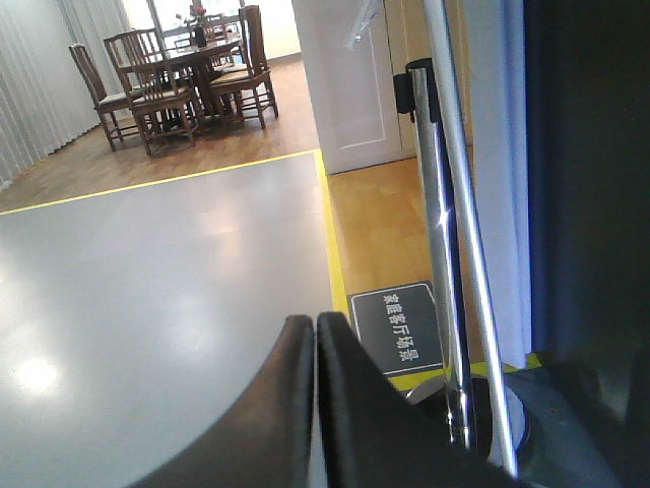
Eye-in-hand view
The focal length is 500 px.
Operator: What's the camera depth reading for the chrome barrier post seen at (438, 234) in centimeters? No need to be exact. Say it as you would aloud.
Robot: ninety-four centimetres
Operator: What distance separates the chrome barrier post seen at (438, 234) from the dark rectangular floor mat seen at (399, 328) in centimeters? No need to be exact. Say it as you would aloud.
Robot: seventy-seven centimetres
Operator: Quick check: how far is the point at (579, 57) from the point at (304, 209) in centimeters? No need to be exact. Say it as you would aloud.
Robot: two hundred two centimetres
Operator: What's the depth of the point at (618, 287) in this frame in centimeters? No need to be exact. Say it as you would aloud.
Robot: eighty-six centimetres
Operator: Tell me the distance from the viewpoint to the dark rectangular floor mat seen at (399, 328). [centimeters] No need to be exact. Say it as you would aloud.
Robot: one hundred sixty-four centimetres
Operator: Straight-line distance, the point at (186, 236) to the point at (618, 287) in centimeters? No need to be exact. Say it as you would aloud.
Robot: two hundred twenty-six centimetres
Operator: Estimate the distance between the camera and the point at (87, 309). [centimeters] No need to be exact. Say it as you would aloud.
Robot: two hundred twenty-two centimetres
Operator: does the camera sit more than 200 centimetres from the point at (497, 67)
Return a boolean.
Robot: false
